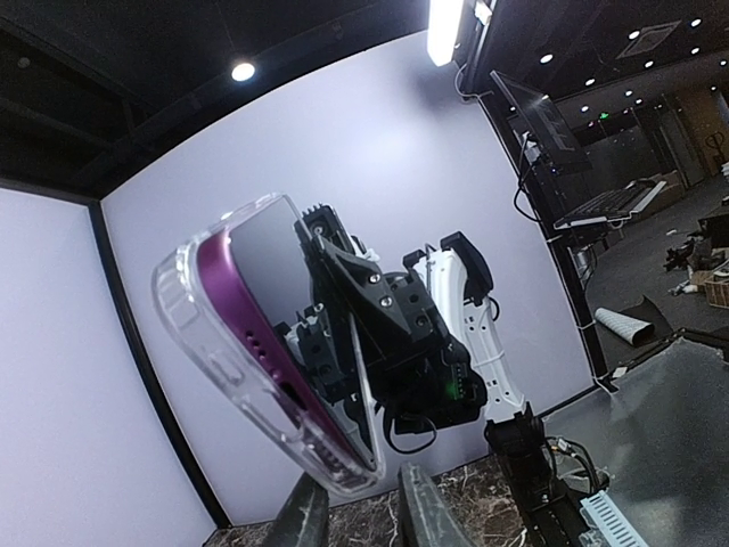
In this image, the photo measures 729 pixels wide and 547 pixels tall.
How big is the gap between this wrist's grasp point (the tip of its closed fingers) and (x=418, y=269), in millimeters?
440

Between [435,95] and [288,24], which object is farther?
[288,24]

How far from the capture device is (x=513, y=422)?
532 mm

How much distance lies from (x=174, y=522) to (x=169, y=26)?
2.700m

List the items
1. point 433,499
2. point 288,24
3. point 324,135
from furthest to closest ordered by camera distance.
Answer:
point 288,24 > point 324,135 > point 433,499

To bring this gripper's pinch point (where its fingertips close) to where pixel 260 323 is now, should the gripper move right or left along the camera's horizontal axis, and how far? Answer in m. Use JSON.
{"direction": "left", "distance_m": 0.021}

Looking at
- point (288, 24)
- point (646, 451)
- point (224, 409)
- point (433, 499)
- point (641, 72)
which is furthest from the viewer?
point (641, 72)

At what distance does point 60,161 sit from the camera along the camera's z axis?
2466mm

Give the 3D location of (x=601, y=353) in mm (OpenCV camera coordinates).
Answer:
(550, 175, 739)

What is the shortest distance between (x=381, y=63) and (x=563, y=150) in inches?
17.59

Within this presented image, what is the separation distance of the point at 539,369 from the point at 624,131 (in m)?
5.385

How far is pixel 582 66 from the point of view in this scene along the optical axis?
150.43 inches

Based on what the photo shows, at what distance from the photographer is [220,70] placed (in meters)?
2.613

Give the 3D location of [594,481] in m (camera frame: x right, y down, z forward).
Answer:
(0.370, 0.319, 0.468)

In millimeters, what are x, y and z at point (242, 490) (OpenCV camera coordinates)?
(-294, 561, 885)

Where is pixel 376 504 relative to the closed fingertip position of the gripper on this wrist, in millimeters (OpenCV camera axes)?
(42, 421, 624)

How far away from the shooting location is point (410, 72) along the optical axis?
0.797 metres

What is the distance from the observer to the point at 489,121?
0.778 meters

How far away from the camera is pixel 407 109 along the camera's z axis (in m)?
0.802

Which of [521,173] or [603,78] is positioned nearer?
[521,173]

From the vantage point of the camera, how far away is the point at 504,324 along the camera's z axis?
0.789 meters

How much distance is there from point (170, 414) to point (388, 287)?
2.930 feet

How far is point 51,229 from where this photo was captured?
0.751 meters

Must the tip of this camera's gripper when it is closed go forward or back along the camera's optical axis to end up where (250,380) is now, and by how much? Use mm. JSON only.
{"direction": "back", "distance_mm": 21}

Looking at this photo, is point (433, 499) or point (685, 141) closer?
point (433, 499)

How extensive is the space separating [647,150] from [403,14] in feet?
14.099

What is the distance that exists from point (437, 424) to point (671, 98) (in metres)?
6.487
